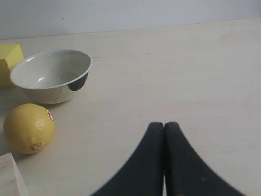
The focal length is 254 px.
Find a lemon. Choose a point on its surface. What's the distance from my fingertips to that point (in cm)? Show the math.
Where the fingertips would meet: at (164, 142), depth: about 12.0 cm
Lemon: at (28, 128), depth: about 31.2 cm
Ahead = object depth - fingertip depth = 31.2 - 12.0 = 19.2 cm
Right of the fingertips: about -16.3 cm
Down from the fingertips: about 3.6 cm
Distance = sqrt(ahead^2 + right^2 + down^2) = sqrt(19.2^2 + (-16.3)^2 + 3.6^2) = 25.4 cm
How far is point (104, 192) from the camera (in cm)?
6.5
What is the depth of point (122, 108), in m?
0.415
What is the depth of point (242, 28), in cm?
68.6
